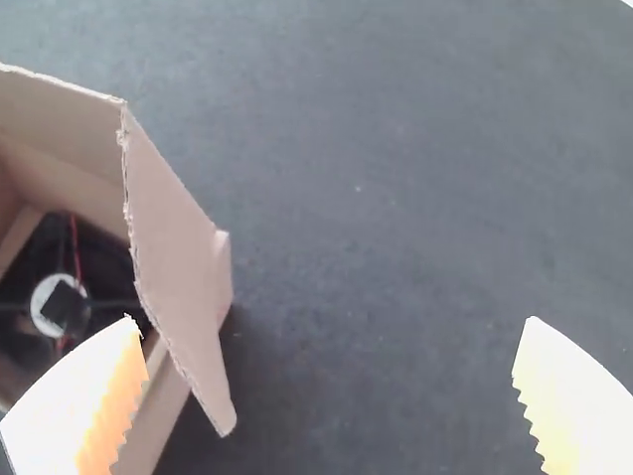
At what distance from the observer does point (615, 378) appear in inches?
12.89

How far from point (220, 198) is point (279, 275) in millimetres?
68

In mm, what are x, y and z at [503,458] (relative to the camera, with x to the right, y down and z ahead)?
(114, 135, 294)

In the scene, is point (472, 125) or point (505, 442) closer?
point (505, 442)

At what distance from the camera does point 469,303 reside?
34.3 cm

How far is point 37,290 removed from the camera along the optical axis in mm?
276

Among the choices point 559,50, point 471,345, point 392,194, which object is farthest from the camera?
point 559,50

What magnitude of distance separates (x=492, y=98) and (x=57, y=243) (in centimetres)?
36.1

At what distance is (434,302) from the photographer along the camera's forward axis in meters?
0.340

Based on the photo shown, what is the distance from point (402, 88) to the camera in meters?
0.428

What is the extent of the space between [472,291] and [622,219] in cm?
17.3

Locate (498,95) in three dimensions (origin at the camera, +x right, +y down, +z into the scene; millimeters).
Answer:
(158, -125, 442)

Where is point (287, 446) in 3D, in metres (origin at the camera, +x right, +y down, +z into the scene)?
(-0.016, 0.117, 0.287)

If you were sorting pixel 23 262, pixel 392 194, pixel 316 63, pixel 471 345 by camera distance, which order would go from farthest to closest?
pixel 316 63, pixel 392 194, pixel 471 345, pixel 23 262

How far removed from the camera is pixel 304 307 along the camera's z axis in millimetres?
328

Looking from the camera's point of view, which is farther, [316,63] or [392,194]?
[316,63]

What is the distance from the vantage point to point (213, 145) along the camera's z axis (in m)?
0.378

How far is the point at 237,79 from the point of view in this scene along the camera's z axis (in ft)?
1.350

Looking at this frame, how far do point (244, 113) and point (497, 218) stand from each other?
0.200 meters

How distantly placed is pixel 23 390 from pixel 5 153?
143 millimetres

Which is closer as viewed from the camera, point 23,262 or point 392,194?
point 23,262

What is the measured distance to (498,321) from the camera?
0.338 metres

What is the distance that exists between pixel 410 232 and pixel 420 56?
0.600ft
